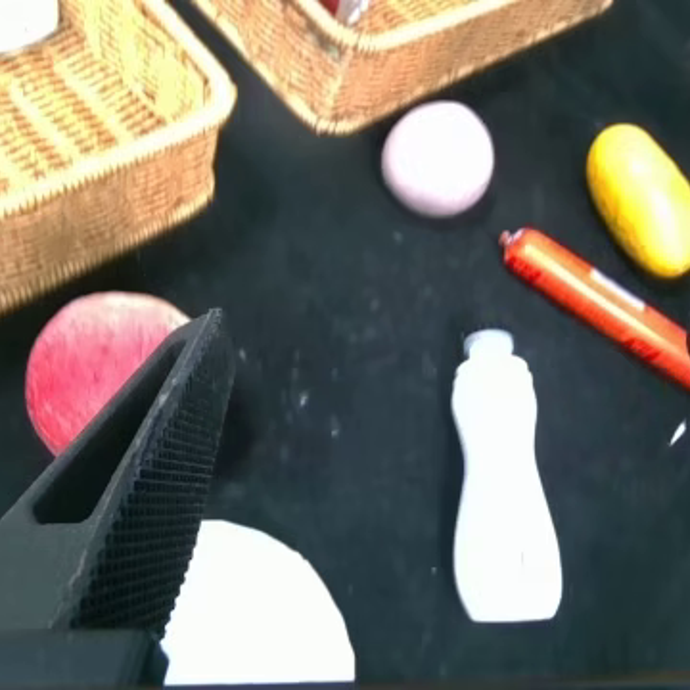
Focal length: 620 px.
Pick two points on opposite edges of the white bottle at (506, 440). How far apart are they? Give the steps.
True size: about 13.8 cm
Opposite edges: (505, 332), (508, 621)
Size in the image = sqrt((508 - 505)^2 + (621 - 332)^2) = 289 px
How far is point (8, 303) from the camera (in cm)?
26.4
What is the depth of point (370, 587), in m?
0.267
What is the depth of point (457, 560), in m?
0.270
